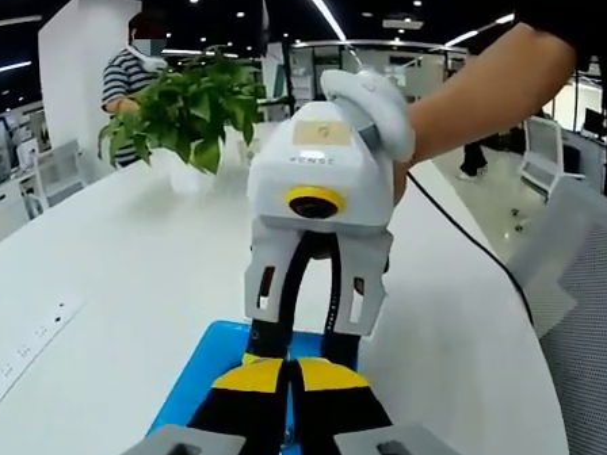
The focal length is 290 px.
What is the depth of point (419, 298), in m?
0.30
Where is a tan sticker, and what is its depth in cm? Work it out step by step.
Pixel: (310, 133)
Endpoints: (294, 132), (350, 132)
Size in pixels = 350 - 294 = 56 px
Actual size ≈ 2.5 cm
Depth = focal length × actual size / size in pixels = 290 × 2.5 / 56 = 12.9 cm
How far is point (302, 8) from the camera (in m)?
3.85
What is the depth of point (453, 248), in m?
0.38
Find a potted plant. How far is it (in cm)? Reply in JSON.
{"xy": [183, 114], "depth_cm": 51.7}
